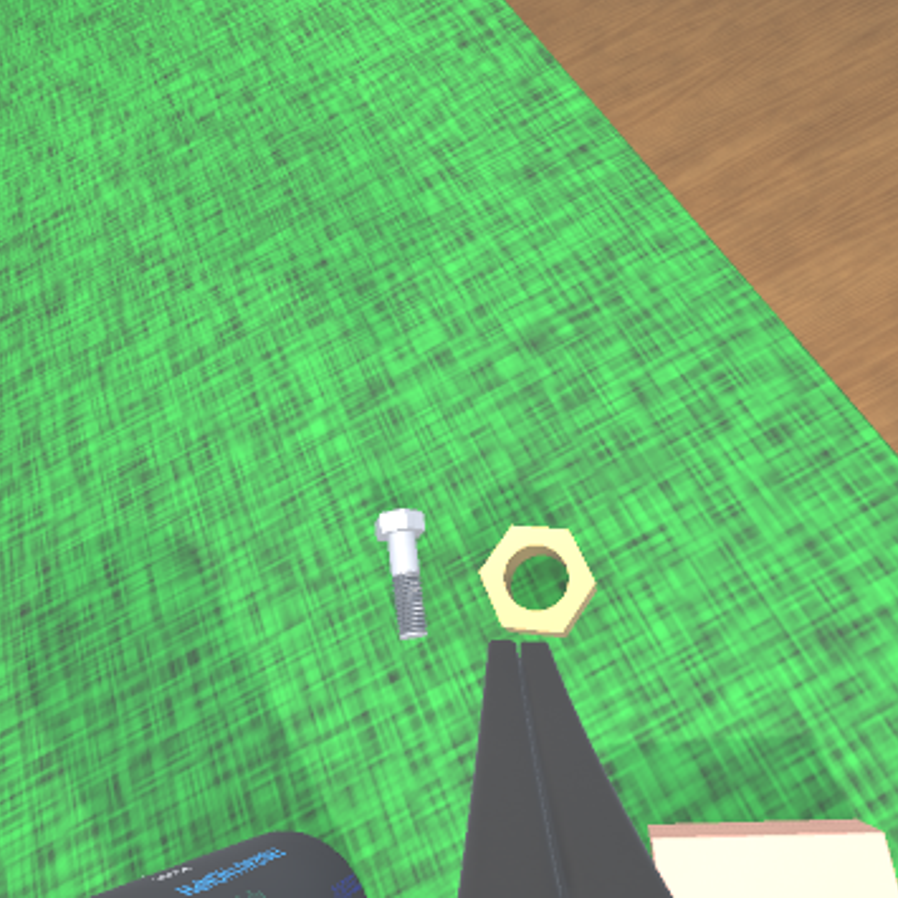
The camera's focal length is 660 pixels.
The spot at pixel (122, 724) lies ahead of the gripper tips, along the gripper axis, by 0.129 metres.
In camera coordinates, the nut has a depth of 0.263 metres.
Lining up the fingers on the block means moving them 0.081 metres right and 0.086 metres down.
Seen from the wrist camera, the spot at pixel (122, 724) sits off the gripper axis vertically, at 0.095 metres down.
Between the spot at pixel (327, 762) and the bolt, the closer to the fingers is the bolt.
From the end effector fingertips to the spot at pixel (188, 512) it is 0.228 metres.
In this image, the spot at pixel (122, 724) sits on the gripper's left.
